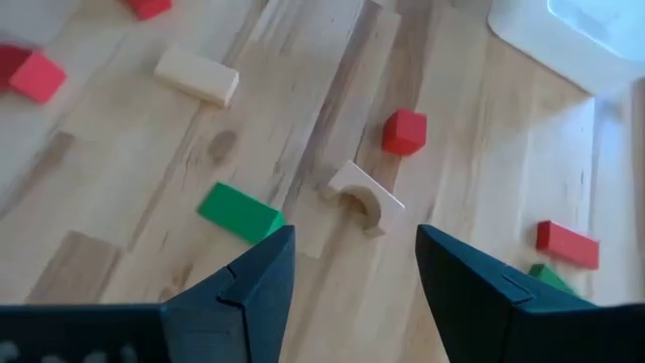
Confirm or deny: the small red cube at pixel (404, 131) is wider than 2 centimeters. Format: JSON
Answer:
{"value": true}
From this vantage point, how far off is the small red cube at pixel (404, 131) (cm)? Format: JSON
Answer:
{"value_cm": 28.6}
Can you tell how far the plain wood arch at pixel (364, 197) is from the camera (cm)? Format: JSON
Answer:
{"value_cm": 27.5}
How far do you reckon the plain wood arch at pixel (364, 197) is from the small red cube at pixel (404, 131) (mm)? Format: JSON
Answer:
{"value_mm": 68}
